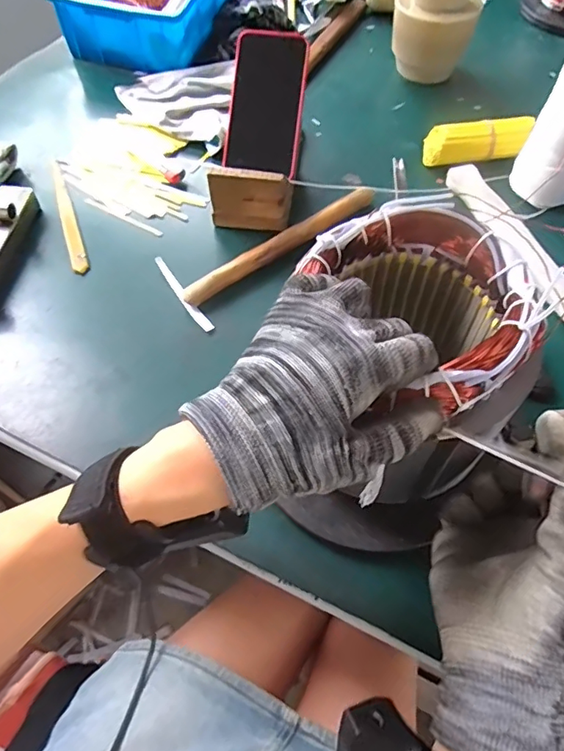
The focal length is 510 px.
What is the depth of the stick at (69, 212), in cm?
57.8
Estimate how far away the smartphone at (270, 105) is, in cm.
57.0
